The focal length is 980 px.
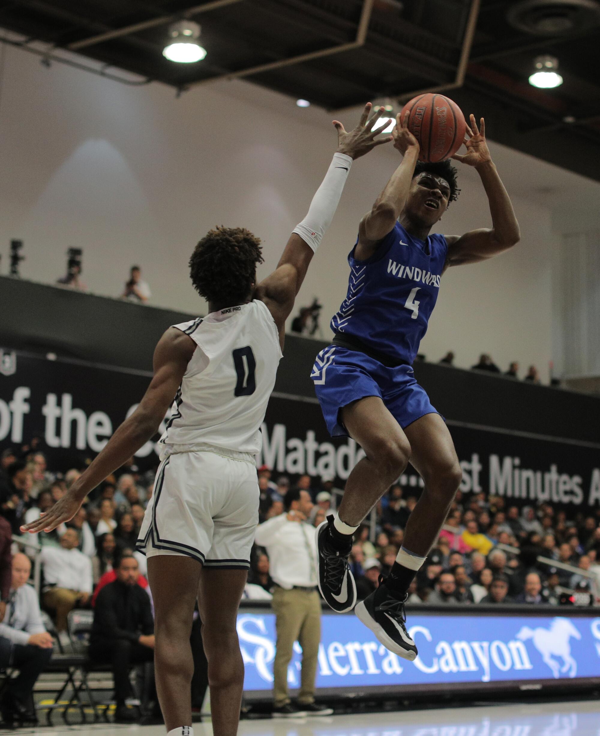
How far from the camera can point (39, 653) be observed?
8.16m

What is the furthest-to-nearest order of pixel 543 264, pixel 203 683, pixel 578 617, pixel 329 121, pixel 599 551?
1. pixel 543 264
2. pixel 329 121
3. pixel 599 551
4. pixel 578 617
5. pixel 203 683

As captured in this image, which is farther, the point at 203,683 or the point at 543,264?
the point at 543,264

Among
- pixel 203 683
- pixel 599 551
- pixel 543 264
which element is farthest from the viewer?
pixel 543 264

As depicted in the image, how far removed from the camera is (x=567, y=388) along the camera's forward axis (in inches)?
923

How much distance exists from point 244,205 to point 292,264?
15489 millimetres

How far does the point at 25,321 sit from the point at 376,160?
10.5m

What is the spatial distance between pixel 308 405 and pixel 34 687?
7.86m

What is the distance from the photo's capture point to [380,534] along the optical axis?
564 inches

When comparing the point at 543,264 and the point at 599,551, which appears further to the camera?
the point at 543,264

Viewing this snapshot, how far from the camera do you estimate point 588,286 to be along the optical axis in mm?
25922

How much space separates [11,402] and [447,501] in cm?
969

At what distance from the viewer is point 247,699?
885cm

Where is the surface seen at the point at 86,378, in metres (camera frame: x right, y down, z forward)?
(-3.06, 0.16, 13.99)

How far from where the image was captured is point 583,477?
20594 millimetres

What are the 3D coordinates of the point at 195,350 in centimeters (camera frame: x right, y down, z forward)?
(-43, -7, 403)

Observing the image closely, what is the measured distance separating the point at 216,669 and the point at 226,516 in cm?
62

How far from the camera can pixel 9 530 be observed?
24.3 feet

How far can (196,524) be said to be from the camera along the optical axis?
3.89 m

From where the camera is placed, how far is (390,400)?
4543 mm

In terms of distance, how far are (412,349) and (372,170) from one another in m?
17.2

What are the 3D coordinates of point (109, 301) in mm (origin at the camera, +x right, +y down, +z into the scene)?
(-2830, -993, 14523)
